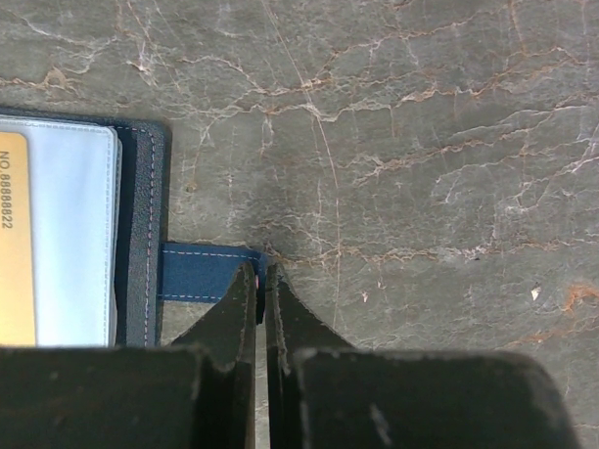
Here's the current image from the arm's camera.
Query: Give the depth of the spot at pixel x=85, y=290 relative to the camera.
Result: 13.9 cm
Query: Looking at this photo, what's the depth of the spot at pixel x=397, y=82?
Result: 15.1 cm
Query: Which one is deeper in the image, the spot at pixel x=308, y=273 or the spot at pixel x=97, y=255?
Result: The spot at pixel x=308, y=273
Query: the depth at the spot at pixel x=317, y=79?
Result: 14.6 cm
